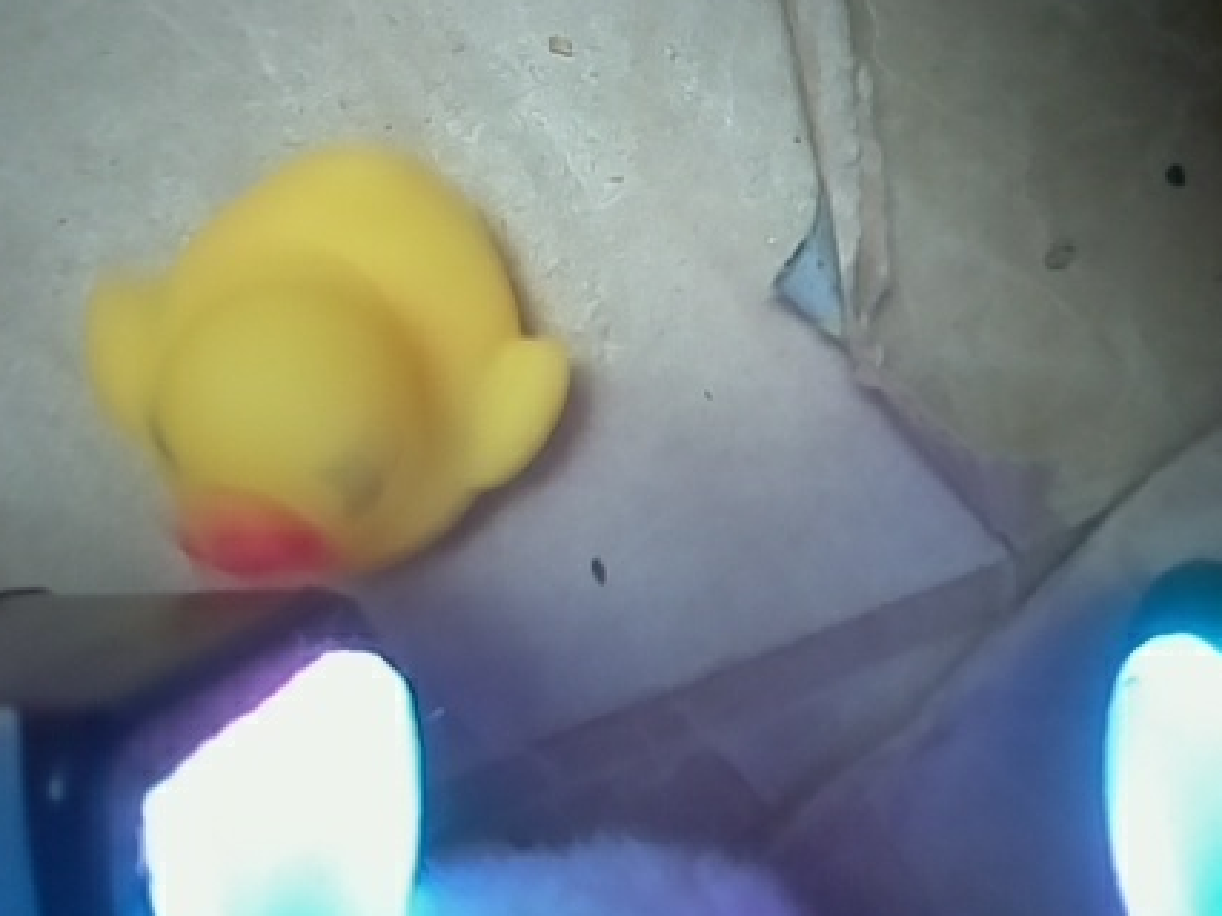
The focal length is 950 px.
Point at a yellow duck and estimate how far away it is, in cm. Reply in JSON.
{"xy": [330, 376], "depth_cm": 7.1}
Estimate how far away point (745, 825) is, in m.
0.086
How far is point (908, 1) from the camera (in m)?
0.092
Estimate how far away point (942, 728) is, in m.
0.087
